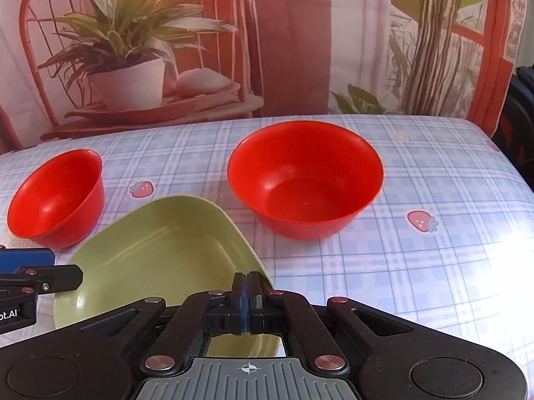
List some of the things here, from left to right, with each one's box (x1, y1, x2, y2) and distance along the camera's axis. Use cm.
red bowl: [7, 149, 104, 249]; 27.9 cm
red bowl: [227, 120, 384, 240]; 26.4 cm

